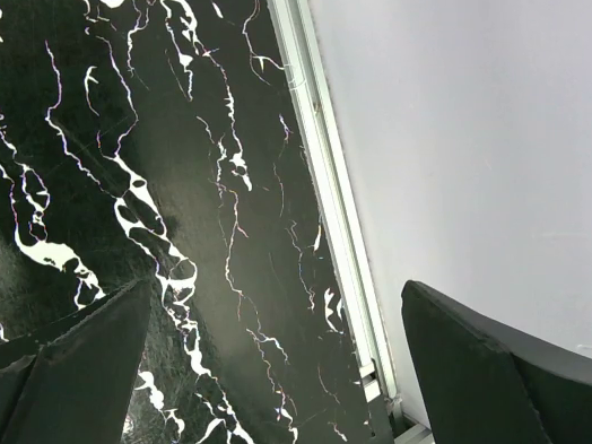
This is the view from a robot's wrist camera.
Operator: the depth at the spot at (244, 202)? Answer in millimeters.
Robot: Looks like 302 millimeters.
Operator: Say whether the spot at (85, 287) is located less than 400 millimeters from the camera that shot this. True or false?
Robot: True.
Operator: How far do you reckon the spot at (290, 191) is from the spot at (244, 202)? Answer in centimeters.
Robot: About 3.7 centimeters.
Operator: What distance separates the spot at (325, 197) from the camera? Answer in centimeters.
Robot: 34.0 centimeters or so.
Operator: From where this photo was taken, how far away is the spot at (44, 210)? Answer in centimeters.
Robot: Its depth is about 24.4 centimeters.
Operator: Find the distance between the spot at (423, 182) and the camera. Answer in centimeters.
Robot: 30.5 centimeters, roughly.
